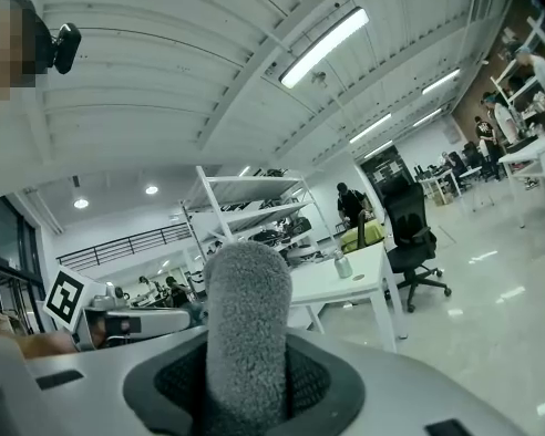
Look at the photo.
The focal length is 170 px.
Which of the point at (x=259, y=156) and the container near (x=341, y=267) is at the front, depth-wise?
The container near (x=341, y=267)
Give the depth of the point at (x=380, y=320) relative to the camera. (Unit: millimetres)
605 millimetres
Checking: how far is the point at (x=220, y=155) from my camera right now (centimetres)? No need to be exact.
272 centimetres
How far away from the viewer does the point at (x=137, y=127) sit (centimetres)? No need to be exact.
151 centimetres
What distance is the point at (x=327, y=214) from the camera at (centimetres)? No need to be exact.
659 centimetres
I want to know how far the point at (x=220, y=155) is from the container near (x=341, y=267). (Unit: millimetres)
2614 millimetres
